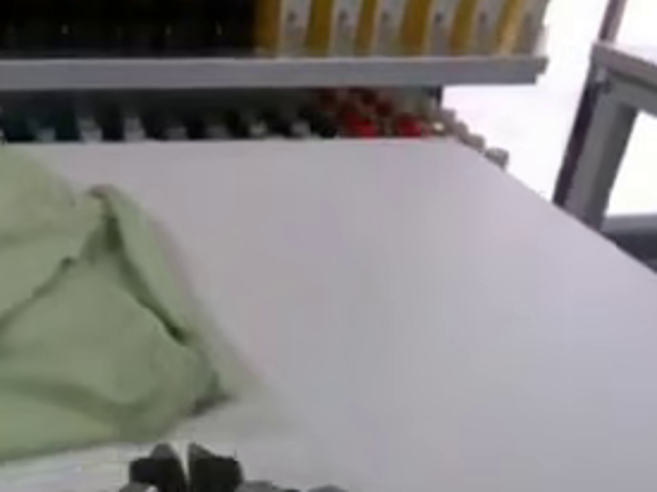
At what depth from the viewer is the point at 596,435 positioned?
0.35 metres

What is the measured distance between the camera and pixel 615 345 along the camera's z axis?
0.42 meters

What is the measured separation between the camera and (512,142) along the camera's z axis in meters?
1.92

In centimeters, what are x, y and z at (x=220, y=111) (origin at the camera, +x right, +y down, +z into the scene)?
(-19.1, -23.6, 139.4)

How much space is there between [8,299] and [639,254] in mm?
2371

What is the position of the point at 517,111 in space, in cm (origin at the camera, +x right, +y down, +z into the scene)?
(40.3, -29.5, 189.4)

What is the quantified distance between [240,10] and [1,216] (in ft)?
2.51

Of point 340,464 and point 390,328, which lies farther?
point 390,328

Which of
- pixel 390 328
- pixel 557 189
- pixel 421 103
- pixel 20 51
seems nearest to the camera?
pixel 390 328

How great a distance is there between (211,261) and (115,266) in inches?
2.16

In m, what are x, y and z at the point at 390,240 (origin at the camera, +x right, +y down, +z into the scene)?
(0.035, -0.003, 0.499)

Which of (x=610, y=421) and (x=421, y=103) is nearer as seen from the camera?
(x=610, y=421)

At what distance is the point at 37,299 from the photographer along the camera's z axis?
372mm

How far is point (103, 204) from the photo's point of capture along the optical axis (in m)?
0.46

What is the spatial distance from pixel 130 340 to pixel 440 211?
0.26 m

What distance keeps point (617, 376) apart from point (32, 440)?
0.27 m

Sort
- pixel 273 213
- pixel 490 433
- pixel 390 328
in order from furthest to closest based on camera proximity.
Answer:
1. pixel 273 213
2. pixel 390 328
3. pixel 490 433

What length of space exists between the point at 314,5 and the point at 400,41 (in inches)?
5.81

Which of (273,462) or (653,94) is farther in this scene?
(653,94)

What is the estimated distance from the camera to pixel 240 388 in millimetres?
341

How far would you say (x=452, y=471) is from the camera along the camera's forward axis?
31.8 cm

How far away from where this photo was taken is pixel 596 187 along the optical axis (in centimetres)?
121.4

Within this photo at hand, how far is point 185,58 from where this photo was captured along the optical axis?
1103 mm
